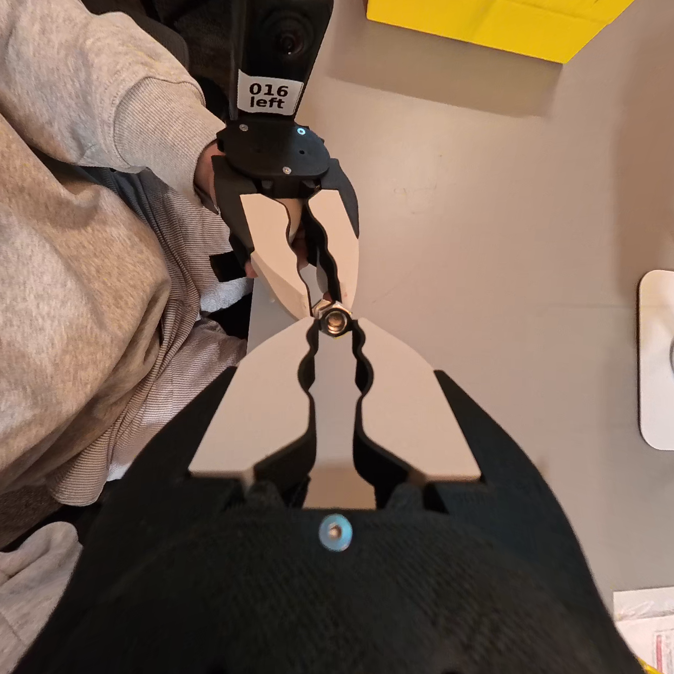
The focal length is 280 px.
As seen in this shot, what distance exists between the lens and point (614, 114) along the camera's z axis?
376mm

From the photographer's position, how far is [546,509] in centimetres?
5.8

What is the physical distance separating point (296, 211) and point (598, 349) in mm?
398

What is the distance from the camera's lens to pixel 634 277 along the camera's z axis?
365 millimetres

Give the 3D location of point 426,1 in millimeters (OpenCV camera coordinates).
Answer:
(98, -369, 311)

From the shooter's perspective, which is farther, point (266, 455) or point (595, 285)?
point (595, 285)

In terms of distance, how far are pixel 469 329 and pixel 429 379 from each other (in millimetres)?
272

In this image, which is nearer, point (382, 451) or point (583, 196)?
point (382, 451)

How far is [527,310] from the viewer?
343 mm

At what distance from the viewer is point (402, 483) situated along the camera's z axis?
67 mm

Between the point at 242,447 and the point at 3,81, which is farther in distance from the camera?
the point at 3,81

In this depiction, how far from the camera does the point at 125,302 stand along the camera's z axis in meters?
0.263

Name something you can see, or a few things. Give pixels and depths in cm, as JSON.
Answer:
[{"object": "white base plate", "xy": [656, 357], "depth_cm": 35.6}]

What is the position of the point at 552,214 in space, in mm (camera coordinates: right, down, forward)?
(271, -154, 355)

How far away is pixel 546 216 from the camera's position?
1.162ft

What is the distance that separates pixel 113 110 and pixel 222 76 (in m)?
1.152

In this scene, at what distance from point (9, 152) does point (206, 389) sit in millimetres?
285

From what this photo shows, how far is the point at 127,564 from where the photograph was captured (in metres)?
0.049
